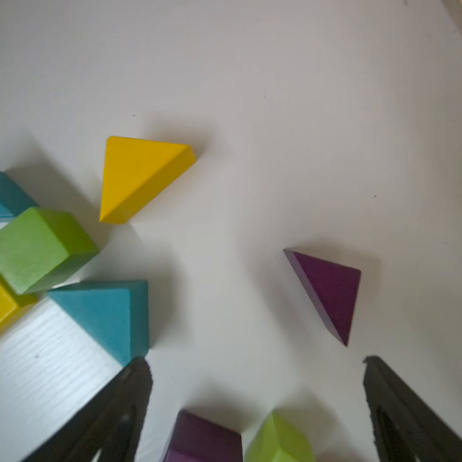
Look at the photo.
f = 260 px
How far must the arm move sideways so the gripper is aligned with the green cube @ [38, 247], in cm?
left 10.9 centimetres

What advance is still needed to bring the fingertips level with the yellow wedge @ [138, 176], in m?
0.072 metres

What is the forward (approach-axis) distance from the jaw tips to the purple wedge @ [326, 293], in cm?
5.1 centimetres

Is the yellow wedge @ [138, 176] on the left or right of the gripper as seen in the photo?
left

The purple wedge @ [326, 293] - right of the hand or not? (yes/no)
yes

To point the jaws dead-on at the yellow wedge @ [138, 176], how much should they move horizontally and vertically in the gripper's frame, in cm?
left 6.2 centimetres, then up 4.9 centimetres

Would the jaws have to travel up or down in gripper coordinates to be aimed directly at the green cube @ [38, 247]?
up

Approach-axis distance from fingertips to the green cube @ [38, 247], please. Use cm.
4.9 centimetres

